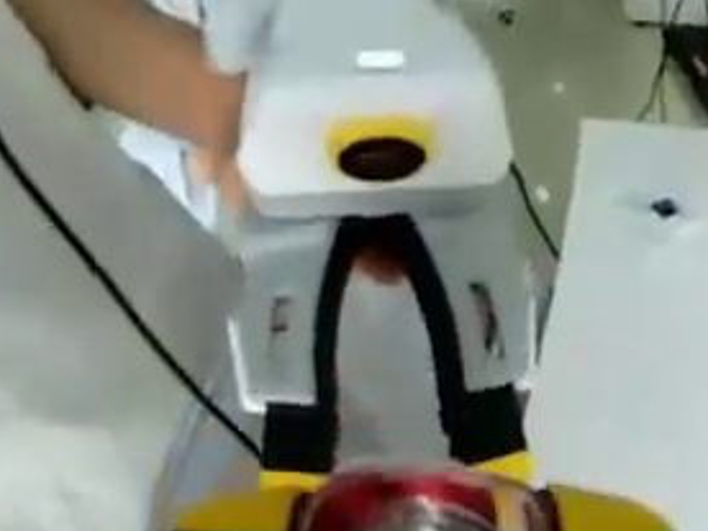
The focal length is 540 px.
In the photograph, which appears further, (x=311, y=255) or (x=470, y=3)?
(x=470, y=3)

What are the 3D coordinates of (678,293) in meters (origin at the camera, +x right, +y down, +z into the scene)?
(0.238, 0.022, 0.346)

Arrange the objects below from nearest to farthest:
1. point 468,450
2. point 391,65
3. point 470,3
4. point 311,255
point 391,65 < point 468,450 < point 311,255 < point 470,3

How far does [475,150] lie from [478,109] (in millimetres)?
18

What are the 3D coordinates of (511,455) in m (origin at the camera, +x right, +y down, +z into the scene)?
(0.046, 0.057, 0.148)

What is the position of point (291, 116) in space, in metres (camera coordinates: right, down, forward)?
(-0.015, -0.033, 0.118)

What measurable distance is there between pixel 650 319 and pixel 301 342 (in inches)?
11.57

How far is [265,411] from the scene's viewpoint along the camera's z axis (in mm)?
156

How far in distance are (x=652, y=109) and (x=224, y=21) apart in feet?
5.211

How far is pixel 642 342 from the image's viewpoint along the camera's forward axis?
1.111ft

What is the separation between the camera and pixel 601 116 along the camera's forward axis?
143.5 centimetres

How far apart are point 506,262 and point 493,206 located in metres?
0.019

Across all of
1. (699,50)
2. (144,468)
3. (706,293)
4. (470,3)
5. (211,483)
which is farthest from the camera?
(470,3)

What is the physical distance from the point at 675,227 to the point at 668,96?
130.6 cm

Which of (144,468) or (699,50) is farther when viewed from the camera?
(699,50)

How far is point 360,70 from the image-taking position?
0.112 m

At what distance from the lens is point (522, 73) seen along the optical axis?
166.9 centimetres

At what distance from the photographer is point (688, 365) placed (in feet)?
1.034

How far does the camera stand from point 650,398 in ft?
1.033

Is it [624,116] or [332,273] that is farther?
[624,116]

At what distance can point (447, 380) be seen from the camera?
0.160m

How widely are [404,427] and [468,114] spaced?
283 mm

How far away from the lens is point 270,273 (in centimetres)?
16.9
